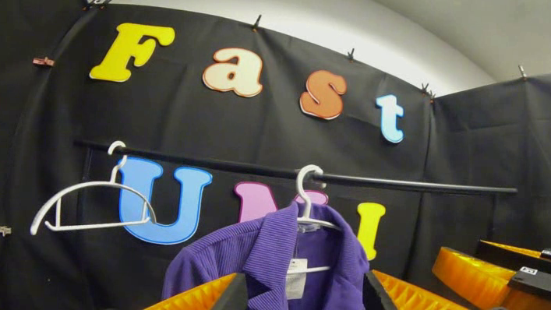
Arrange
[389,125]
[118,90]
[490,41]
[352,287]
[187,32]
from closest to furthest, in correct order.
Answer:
[352,287] < [118,90] < [187,32] < [389,125] < [490,41]

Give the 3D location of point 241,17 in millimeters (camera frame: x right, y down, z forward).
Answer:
(-182, -748, 1030)

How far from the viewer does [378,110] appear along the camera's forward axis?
3.593 feet

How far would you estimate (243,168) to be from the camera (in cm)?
39.8

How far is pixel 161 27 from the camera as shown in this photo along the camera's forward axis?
85.7 centimetres

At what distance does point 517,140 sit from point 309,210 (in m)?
0.971

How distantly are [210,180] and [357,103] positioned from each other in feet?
2.415

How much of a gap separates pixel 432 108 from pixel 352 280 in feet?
4.261

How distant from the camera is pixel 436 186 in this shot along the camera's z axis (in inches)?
13.30

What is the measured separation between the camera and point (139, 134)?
77.3 centimetres

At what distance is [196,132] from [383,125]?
81.8cm

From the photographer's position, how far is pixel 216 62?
909 millimetres

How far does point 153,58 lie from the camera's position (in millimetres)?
832

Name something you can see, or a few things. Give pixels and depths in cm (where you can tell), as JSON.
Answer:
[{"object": "empty white hanger", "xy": [88, 205]}, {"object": "black rail", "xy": [415, 185], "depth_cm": 34.3}]

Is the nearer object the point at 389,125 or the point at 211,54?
the point at 211,54

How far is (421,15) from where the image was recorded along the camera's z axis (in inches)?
67.17

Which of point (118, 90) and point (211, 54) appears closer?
point (118, 90)

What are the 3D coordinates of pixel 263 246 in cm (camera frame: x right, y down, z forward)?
(-1.7, 13.3, 30.0)
